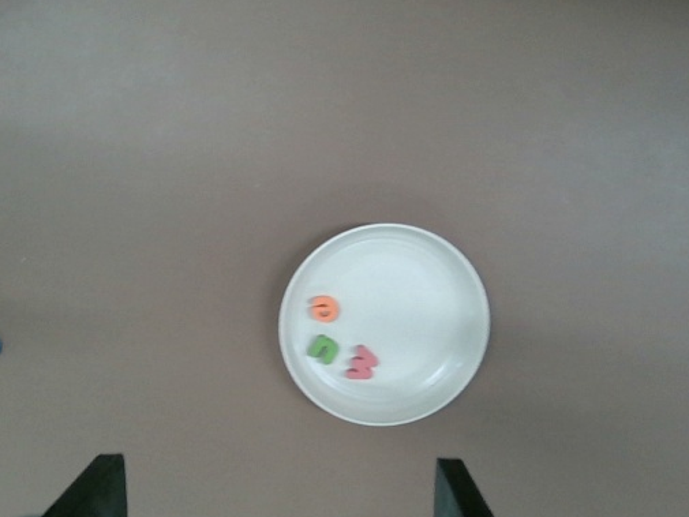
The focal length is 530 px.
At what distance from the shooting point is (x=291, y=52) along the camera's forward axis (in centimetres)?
48.7

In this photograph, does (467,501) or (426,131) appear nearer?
(467,501)

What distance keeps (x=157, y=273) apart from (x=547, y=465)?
447 millimetres

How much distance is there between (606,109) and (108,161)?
0.471 m

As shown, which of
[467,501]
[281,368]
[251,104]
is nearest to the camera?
[467,501]

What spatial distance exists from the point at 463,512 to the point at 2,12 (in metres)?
0.563

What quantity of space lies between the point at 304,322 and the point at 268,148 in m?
0.170

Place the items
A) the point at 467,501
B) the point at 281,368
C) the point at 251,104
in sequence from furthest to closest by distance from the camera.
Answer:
the point at 281,368, the point at 251,104, the point at 467,501

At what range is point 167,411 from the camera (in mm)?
527

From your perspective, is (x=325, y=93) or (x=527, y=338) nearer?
(x=325, y=93)

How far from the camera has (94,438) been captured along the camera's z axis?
20.78 inches

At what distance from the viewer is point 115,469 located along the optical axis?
0.453 ft

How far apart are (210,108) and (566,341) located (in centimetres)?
41.5

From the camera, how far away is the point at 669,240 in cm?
52.7

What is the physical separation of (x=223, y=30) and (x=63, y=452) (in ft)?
1.480

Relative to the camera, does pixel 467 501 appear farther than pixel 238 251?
No

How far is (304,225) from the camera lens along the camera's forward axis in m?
0.509

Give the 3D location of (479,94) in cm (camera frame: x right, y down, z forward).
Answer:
(12.5, -15.2, 50.0)

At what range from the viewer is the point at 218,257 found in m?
0.509

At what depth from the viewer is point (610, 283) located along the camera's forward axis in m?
0.530

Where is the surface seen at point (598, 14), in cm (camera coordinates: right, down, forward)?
(23.1, -22.2, 49.6)

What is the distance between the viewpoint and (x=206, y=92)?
1.600ft

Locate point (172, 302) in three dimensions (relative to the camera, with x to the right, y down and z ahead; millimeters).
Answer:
(-170, 43, 512)
